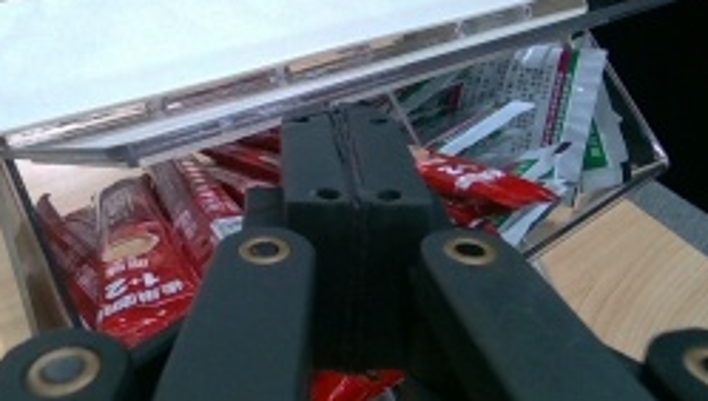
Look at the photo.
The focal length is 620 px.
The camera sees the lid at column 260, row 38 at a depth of 7.9in.
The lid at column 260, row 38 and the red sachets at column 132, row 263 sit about 3.5in from each other.
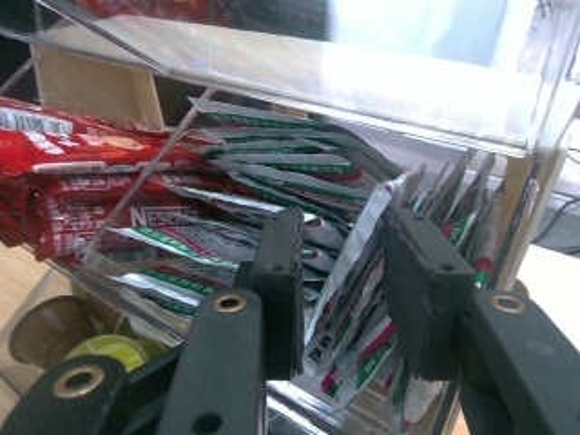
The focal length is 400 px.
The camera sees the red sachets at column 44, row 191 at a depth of 5.3in.
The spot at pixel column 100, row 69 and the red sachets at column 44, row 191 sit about 6.4in from each other.
